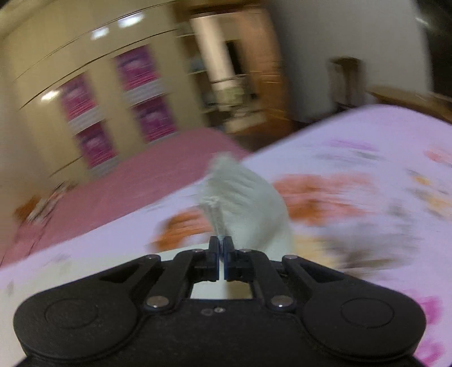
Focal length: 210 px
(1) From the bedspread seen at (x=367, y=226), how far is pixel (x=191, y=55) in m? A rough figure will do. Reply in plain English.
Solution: roughly 2.9 m
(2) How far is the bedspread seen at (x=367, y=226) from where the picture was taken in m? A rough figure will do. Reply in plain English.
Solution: I'd estimate 0.2 m.
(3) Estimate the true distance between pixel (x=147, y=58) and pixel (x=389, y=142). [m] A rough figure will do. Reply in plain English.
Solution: About 2.5 m apart.
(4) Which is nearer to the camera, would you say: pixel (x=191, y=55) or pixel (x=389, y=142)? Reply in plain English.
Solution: Pixel (x=389, y=142) is closer to the camera.
